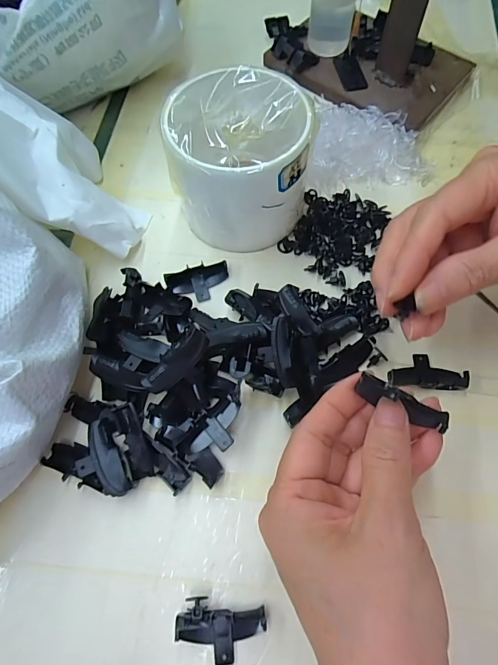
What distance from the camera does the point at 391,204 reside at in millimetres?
282

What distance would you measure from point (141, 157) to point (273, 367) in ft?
0.670

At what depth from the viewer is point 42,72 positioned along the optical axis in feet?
0.824

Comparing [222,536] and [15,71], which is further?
[15,71]

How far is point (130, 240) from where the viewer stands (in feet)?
0.843

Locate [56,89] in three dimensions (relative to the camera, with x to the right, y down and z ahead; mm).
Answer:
(-137, -172, 270)

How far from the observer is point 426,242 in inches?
6.68

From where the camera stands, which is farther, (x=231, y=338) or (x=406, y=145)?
(x=406, y=145)

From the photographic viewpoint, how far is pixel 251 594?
185mm

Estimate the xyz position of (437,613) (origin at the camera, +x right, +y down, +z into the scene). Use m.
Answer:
(0.063, 0.094, 0.127)

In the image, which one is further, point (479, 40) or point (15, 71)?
point (479, 40)

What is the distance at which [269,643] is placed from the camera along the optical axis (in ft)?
0.581

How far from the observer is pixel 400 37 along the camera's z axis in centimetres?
27.8

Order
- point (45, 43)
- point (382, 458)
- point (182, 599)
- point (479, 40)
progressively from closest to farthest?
1. point (382, 458)
2. point (182, 599)
3. point (45, 43)
4. point (479, 40)

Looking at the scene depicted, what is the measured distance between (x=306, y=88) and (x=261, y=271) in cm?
18.2

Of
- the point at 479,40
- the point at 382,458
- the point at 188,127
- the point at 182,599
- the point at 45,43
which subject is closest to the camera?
the point at 382,458

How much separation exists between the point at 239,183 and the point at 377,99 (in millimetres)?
184

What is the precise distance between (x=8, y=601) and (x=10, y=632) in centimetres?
1.3

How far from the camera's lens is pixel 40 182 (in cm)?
23.2

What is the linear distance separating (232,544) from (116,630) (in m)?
0.066

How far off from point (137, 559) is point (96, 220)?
196 millimetres

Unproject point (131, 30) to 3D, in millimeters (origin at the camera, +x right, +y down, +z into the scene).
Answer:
(-82, -211, 266)

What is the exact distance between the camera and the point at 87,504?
20.2cm
